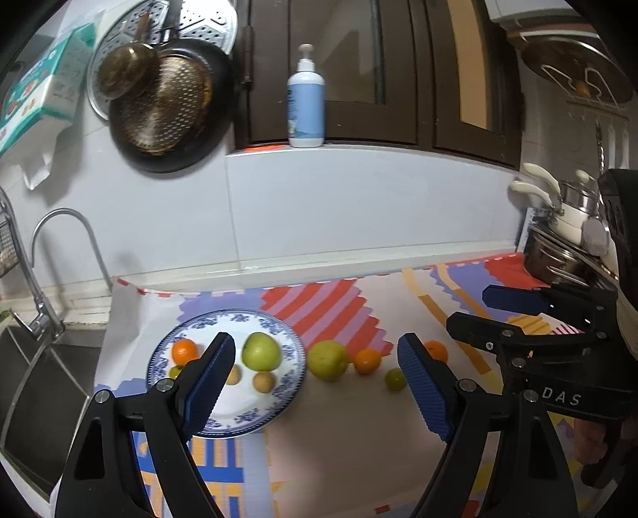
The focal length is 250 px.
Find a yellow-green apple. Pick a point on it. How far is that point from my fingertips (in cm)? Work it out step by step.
Where the fingertips would meet: at (315, 334), depth ≈ 13.1 cm
Yellow-green apple: at (328, 360), depth ≈ 25.7 cm
Forward = object depth − fingertip depth = 25.7 − 13.1 = 12.6 cm
Right of the fingertips ≈ 1.4 cm
Down from the fingertips ≈ 6.3 cm
Total distance = √(forward² + right² + down²) = √(12.6² + 1.4² + 6.3²) = 14.2 cm
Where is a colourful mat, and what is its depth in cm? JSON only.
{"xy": [359, 438], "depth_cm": 20.5}
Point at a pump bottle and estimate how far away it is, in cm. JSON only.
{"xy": [306, 100], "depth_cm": 31.3}
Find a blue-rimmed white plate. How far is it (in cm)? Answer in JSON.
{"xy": [293, 383], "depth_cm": 25.9}
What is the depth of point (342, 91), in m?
0.373
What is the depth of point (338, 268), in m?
0.448
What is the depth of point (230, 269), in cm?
42.4
